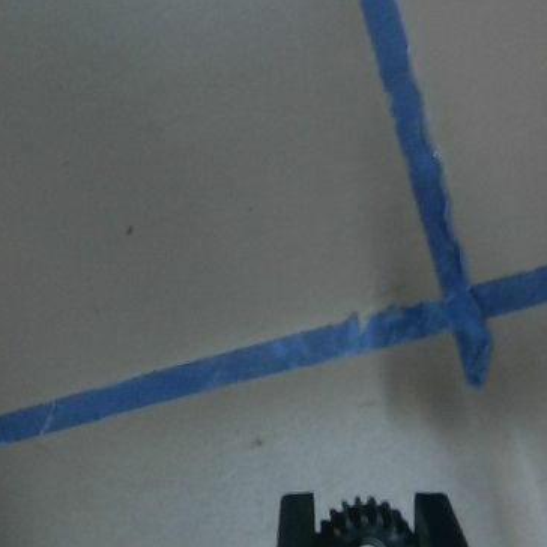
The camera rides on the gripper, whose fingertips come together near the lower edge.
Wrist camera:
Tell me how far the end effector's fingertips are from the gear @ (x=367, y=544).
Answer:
0.7 centimeters
